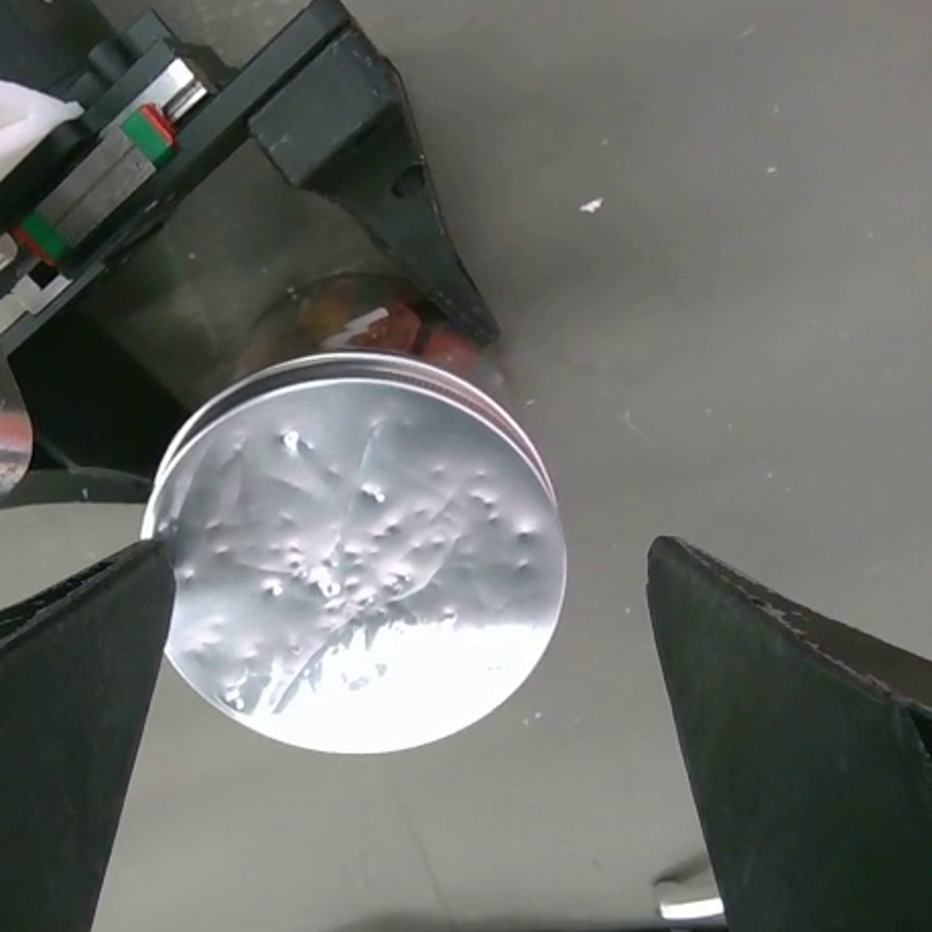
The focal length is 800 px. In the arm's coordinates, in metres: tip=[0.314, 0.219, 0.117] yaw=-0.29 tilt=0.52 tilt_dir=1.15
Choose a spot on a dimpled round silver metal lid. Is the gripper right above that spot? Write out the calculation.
Dimpled round silver metal lid: pixel (354, 514)
Going straight down, the gripper lands at: (406, 547)
Gap right in the image ~ -0.009 m
Gap up in the image ~ 0.007 m
Image right, in the arm's axes = (cos(yaw), sin(yaw)) = (cos(-0.29), sin(-0.29)) = (0.958, -0.286)
Image up, in the arm's axes = (-sin(yaw), cos(yaw)) = (0.286, 0.958)
Move = gap right * image right + gap up * image up = -0.009 * (0.958, -0.286) + 0.007 * (0.286, 0.958) = (-0.007, 0.009) m
New position = tip + move = (0.314, 0.219) + (-0.007, 0.009) = (0.307, 0.228) m
Length of the move = sqrt((-0.007)**2 + 0.009**2) = 0.011 m
Lined up (within 0.02 m)? 0.011 < 0.02, so yes
